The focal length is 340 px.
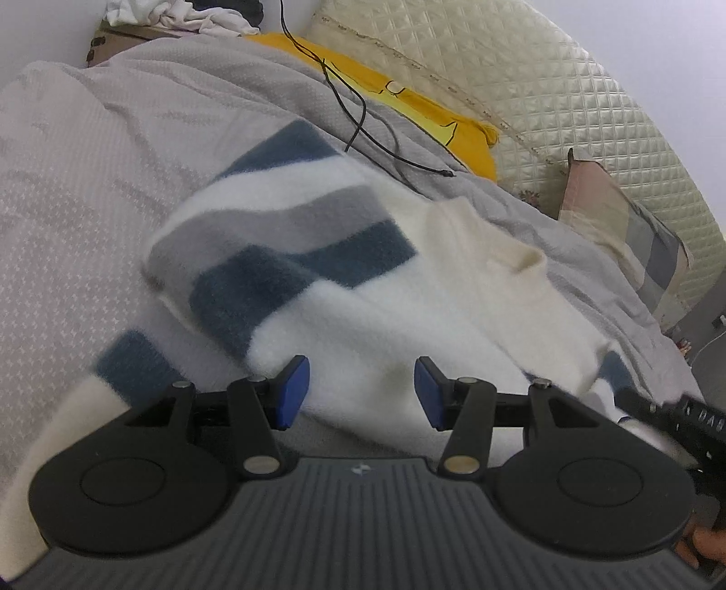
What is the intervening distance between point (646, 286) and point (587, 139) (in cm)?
50.4

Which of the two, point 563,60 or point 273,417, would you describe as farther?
point 563,60

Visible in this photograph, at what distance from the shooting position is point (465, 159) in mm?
606

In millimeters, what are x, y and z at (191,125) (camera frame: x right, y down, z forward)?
(-177, -163, 288)

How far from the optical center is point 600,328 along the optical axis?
1.593ft

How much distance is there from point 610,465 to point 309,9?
113.7cm

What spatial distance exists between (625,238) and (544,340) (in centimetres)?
74.8

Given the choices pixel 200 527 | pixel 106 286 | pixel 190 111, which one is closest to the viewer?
pixel 200 527

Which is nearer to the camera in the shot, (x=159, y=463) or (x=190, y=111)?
(x=159, y=463)

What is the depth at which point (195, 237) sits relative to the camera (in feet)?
0.548

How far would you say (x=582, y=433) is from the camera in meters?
0.061

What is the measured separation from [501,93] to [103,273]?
3.194 ft

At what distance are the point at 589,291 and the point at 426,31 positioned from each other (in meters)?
0.756

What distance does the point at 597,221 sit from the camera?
2.462 ft

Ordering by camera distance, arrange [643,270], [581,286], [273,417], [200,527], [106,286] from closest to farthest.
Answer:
1. [200,527]
2. [273,417]
3. [106,286]
4. [581,286]
5. [643,270]

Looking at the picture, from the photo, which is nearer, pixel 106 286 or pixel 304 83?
pixel 106 286

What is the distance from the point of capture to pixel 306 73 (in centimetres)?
45.9

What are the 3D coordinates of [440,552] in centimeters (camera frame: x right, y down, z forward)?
(1.1, 4.0, 3.8)

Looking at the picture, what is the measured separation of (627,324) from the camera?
57.3 cm

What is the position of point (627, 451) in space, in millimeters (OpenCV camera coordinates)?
(58, 36, 51)

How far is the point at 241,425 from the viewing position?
0.241 ft

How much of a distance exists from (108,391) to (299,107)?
1.413ft

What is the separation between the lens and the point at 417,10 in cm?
68.3
